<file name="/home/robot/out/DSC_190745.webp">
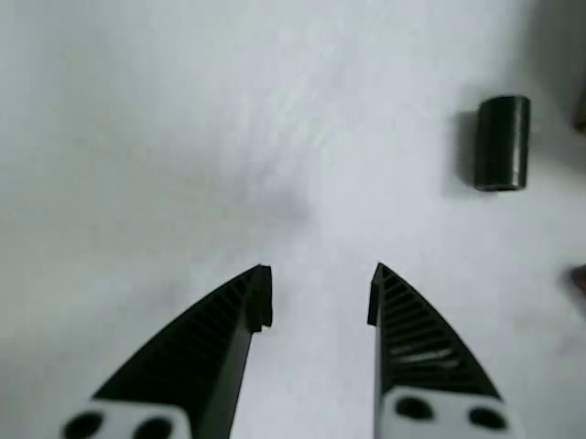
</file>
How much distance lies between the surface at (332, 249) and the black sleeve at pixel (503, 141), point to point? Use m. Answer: 0.077 m.
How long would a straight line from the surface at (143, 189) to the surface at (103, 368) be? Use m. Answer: 0.070 m.
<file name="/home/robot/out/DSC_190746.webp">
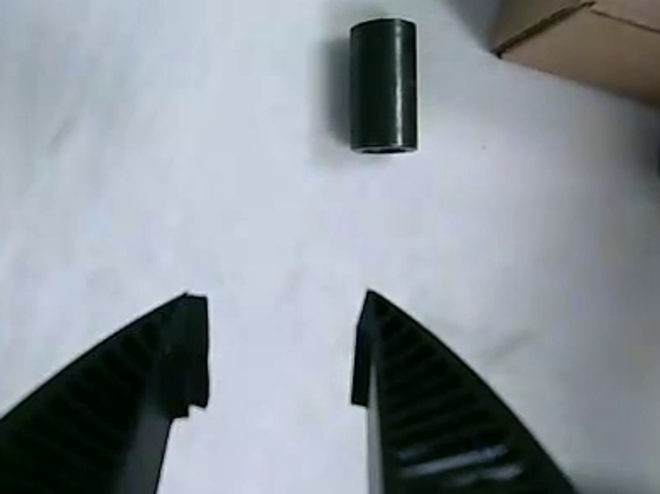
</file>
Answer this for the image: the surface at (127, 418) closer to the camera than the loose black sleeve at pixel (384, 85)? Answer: Yep.
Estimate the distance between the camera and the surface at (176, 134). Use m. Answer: 0.218 m.
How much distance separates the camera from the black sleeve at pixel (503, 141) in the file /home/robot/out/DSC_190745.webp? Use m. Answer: 0.159 m.
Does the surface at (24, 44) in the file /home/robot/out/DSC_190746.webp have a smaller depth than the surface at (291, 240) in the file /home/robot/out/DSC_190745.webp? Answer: Nope.
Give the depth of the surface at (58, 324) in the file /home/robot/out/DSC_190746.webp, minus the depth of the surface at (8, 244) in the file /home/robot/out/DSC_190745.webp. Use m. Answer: 0.049 m.
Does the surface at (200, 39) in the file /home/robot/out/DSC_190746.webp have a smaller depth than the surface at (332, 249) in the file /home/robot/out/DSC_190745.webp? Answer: Nope.
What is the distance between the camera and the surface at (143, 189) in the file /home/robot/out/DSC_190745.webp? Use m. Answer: 0.166 m.
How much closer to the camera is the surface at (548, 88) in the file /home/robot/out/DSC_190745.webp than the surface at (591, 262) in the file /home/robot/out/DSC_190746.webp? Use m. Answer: 0.058 m.
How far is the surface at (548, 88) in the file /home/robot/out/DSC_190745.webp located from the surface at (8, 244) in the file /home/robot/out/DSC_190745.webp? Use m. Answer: 0.235 m.
